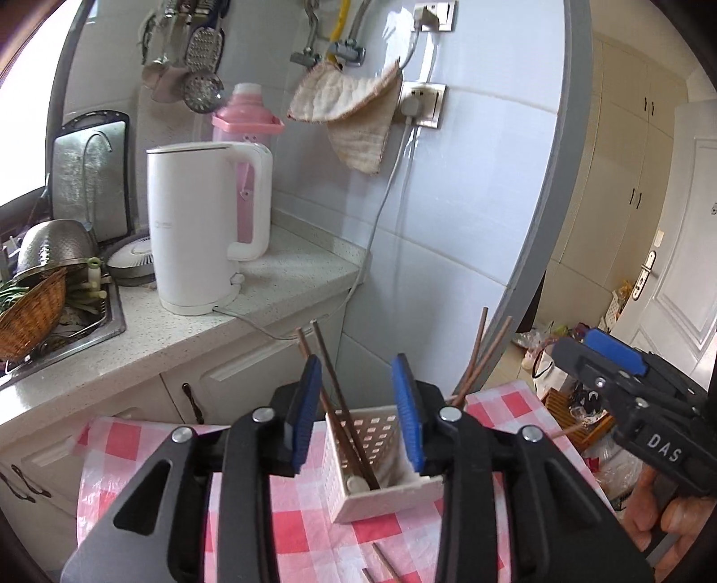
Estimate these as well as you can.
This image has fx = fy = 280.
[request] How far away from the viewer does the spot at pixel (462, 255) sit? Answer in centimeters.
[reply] Depth: 45.6 centimeters.
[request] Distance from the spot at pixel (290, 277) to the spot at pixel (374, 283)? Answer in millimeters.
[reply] It comes to 187 millimeters.
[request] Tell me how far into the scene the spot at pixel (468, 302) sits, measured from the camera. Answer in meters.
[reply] 0.475 meters, roughly.
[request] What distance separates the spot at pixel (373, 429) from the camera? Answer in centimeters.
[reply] Roughly 25.5 centimeters from the viewpoint.
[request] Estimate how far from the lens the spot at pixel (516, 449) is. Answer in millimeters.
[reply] Its depth is about 61 millimeters.
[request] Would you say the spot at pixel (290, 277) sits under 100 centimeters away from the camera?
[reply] Yes
